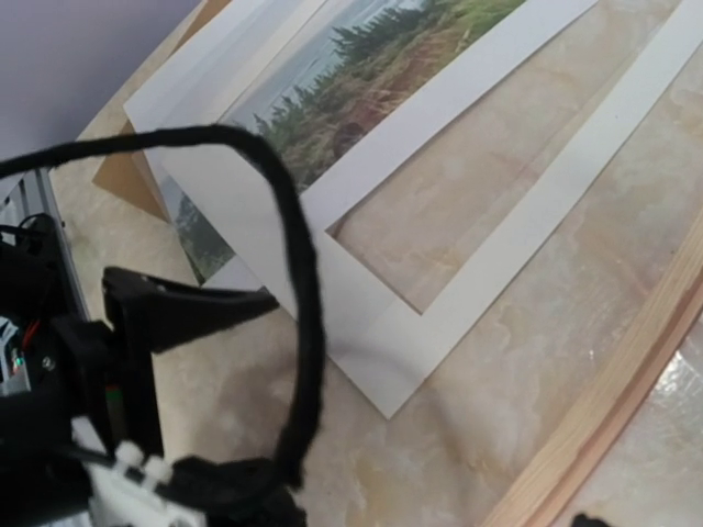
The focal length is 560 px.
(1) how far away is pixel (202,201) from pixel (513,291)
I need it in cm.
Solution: 24.1 cm
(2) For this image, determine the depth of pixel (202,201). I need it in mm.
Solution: 408 mm
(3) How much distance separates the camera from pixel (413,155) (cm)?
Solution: 33.4 cm
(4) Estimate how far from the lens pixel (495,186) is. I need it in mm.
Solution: 299 mm
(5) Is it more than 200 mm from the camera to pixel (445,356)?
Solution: yep
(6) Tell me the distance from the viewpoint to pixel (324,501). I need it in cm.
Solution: 27.7 cm
